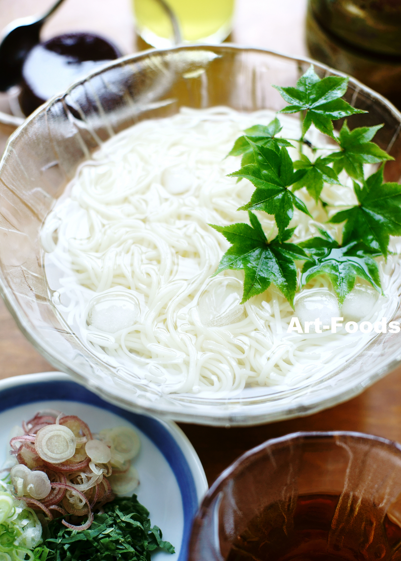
If you measured straight from the ice cube @ <113, 311> to the green herb garnish @ <313, 178> with a ruler, what would you get (cm)?

12.7 centimetres

Give me the width of the green herb garnish @ <313, 178>, please. (Unit: cm)

9.1 centimetres

Would the ice cube @ <113, 311> make it through a 1.5 centimetres-wide passage? Write 1 for yes and 0 for no.

0

What distance separates the green herb garnish @ <313, 178> from the camera (cm)?

38.4 centimetres

